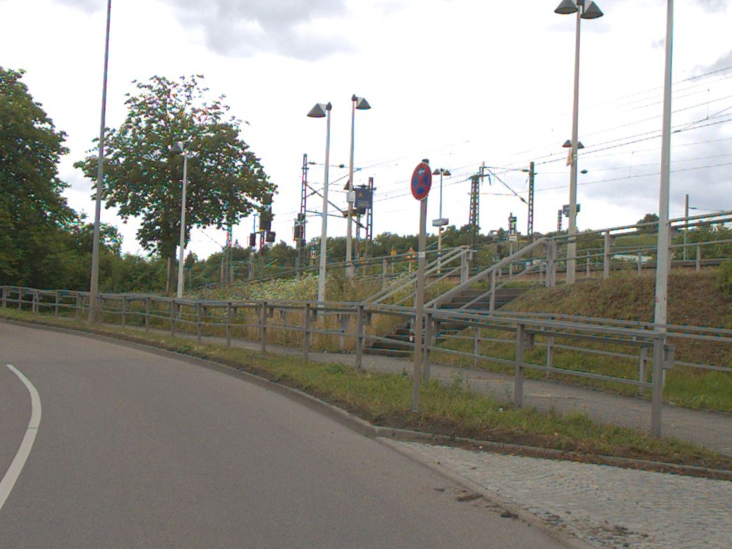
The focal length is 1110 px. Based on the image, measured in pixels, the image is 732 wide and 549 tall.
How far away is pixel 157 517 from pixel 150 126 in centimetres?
3534

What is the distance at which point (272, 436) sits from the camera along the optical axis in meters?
12.0

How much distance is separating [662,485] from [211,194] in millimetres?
33592

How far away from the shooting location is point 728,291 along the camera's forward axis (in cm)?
1881

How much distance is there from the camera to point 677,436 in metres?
11.0

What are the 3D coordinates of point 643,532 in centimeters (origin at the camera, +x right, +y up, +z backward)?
(182, -162, -742)

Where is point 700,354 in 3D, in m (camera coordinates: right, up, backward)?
(5.17, -1.18, -17.64)

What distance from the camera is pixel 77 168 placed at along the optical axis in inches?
1645

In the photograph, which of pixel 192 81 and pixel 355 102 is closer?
pixel 355 102

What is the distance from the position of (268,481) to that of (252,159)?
34.4m

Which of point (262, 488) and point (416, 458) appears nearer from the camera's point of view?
point (262, 488)

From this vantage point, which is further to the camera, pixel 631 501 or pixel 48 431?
pixel 48 431

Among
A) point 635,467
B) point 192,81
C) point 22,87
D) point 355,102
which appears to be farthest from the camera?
point 22,87

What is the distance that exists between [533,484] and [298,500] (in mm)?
2017

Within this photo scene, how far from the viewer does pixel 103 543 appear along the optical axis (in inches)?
271

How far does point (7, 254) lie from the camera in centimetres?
5113

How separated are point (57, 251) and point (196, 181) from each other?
14.1 m

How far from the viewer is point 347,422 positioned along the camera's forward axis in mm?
13228

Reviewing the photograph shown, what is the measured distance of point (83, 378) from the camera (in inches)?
737

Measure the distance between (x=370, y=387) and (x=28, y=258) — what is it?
41.5 meters

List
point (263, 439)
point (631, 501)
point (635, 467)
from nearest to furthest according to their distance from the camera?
point (631, 501) < point (635, 467) < point (263, 439)

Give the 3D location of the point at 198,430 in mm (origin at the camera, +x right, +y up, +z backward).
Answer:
(-1887, -1678, -12310)

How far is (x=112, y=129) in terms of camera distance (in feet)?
135
